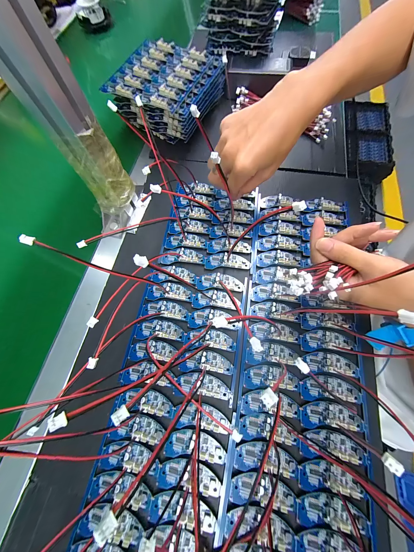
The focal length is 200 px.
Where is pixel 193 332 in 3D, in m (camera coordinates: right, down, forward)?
(-0.018, 0.073, 0.251)

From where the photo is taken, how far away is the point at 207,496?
0.19 meters

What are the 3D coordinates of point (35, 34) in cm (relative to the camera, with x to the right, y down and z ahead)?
(-13.2, -18.6, 15.0)

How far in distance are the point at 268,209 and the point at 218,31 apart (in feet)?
1.33

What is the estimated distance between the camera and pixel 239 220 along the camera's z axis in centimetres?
31.0

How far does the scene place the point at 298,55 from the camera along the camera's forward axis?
390 millimetres

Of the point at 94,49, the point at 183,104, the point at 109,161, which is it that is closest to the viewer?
the point at 109,161

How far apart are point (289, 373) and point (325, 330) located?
0.07 metres

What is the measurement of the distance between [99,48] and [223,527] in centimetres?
109.7

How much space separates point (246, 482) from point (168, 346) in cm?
15.5

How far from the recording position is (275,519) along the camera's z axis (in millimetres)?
185

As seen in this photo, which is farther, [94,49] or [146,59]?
[94,49]

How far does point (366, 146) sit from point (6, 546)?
69.80 inches

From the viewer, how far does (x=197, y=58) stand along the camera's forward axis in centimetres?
33.0

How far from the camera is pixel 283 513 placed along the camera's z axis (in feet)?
0.61

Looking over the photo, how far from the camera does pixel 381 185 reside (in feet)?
3.65

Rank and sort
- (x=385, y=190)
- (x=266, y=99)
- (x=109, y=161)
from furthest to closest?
(x=385, y=190) → (x=109, y=161) → (x=266, y=99)

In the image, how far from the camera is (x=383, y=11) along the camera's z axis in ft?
0.69

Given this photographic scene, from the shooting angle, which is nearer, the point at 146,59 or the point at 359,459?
the point at 359,459

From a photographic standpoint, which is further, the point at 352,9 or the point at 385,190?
the point at 385,190

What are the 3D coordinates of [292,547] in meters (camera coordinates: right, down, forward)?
(0.078, 0.248, 0.178)

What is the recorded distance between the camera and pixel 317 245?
208 mm

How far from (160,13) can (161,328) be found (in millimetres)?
1479
